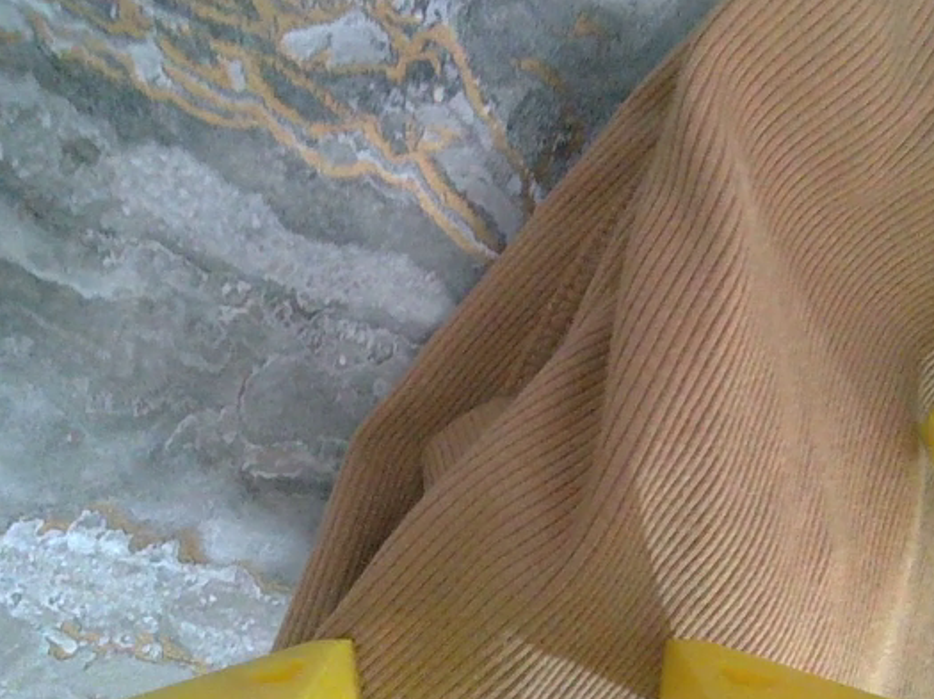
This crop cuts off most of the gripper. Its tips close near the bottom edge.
Figure out the distance from the fingertips to the ribbed tan cloth @ (652, 441). In centimetres, please. Reply in plain English.
Measured from the fingertips, the ribbed tan cloth @ (652, 441) is 3.7 centimetres away.

